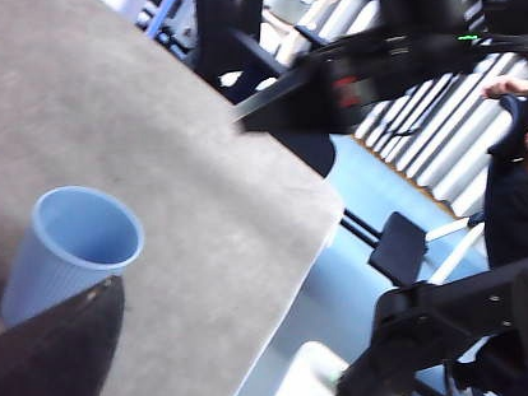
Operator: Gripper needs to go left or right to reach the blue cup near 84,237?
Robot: My answer: left.
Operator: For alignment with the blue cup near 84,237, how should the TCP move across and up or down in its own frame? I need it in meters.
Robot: Go 0.198 m to the left and 0.149 m down.
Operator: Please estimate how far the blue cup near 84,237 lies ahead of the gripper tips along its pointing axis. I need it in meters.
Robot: 0.327 m more.
